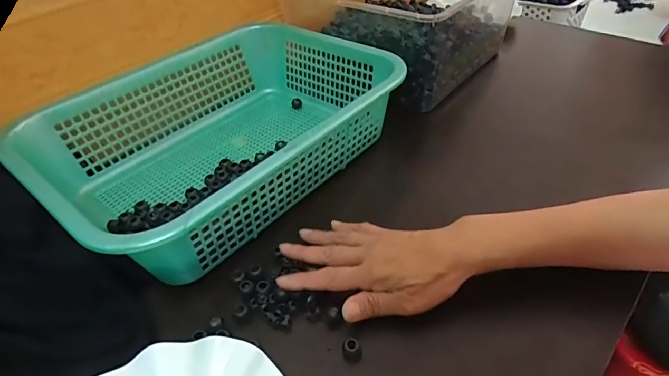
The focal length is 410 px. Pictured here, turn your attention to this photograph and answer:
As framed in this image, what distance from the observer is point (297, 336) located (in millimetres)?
359

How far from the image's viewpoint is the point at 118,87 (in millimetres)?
527

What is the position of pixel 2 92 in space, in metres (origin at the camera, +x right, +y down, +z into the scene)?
(-0.357, -0.103, 0.475)

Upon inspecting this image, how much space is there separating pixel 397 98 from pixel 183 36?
0.31 metres

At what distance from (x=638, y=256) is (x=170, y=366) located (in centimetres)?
39.3

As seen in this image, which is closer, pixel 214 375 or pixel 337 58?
pixel 214 375

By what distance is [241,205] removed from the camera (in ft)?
1.27

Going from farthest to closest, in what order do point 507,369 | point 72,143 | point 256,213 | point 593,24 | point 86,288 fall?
point 593,24, point 72,143, point 256,213, point 86,288, point 507,369

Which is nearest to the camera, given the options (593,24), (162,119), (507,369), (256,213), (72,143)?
(507,369)

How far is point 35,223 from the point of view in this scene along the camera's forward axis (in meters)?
0.35

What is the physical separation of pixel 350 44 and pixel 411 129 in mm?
144

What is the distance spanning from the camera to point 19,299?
1.077 feet

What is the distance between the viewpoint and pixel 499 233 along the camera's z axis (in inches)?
13.49

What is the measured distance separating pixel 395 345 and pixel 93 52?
1.606 feet

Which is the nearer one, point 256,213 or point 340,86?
point 256,213

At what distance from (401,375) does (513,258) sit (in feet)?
0.44

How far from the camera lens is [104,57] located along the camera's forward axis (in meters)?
0.54

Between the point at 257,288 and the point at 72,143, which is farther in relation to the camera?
the point at 72,143

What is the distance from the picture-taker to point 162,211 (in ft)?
1.53

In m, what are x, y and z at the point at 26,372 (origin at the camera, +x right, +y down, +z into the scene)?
(-0.220, 0.133, 0.307)

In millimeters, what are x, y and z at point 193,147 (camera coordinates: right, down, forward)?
(-188, -53, 571)

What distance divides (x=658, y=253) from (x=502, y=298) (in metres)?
0.13

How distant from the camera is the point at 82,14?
503mm
